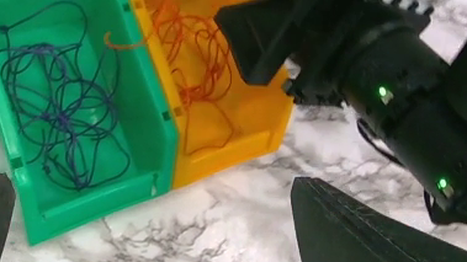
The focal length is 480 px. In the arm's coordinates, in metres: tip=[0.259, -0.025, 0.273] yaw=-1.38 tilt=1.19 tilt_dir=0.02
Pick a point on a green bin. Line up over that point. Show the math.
Green bin: at (43, 209)
Where the gripper would land: (41, 232)
Gap right in the picture ≈ 0.000 m
Gap up in the picture ≈ 0.016 m
Picture right, in the arm's axes = (cos(yaw), sin(yaw)) = (cos(-1.38), sin(-1.38)) = (0.190, -0.982)
Picture up, in the arm's axes = (-sin(yaw), cos(yaw)) = (0.982, 0.190)
Move = gap right × picture right + gap up × picture up = 0.000 × (0.190, -0.982) + 0.016 × (0.982, 0.190) = (0.016, 0.003) m
Goal = tip + move = (0.259, -0.025) + (0.016, 0.003) = (0.275, -0.022) m
Length of the move = √(0.016² + 0.003²) = 0.016 m
Lined up already (within 0.02 m)? 0.016 < 0.02, so yes
